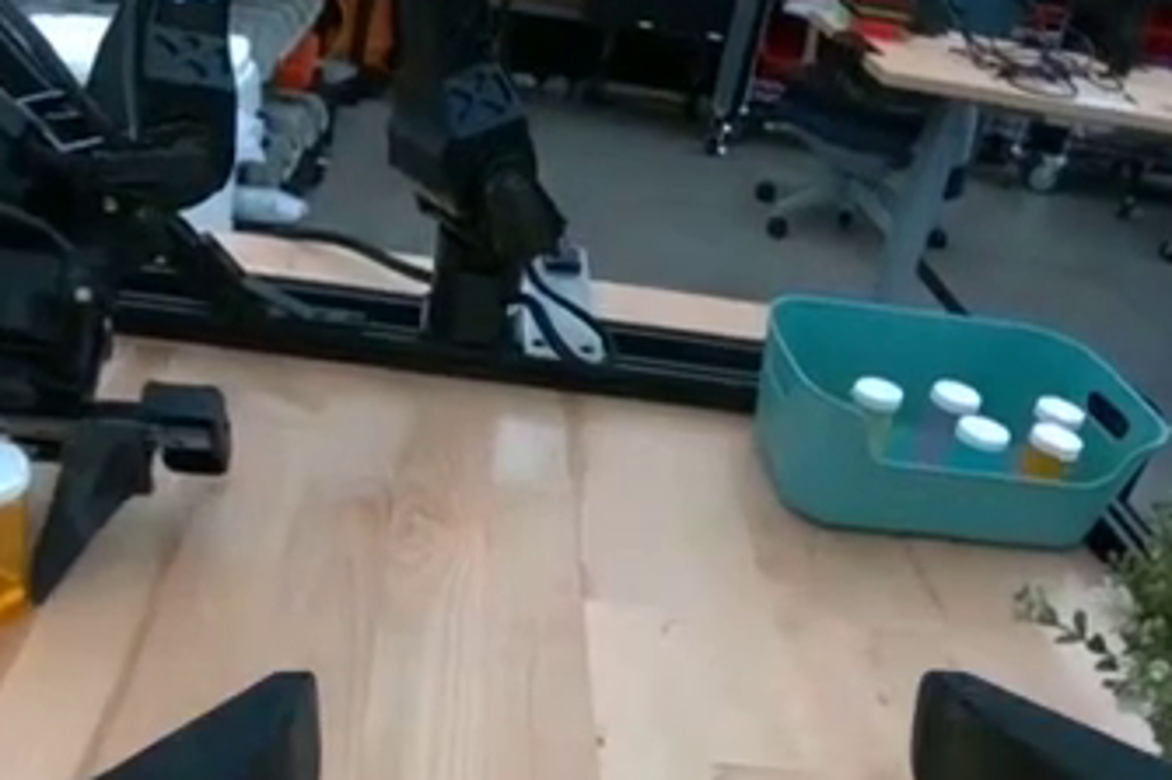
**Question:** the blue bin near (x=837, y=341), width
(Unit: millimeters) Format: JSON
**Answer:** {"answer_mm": 205}

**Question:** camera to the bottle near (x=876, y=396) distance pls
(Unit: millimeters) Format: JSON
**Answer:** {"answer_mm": 603}

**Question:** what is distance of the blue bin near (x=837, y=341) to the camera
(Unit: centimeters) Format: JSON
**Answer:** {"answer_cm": 68}

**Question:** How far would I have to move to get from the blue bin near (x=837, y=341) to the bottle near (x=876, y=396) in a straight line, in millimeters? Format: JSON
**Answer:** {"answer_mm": 85}

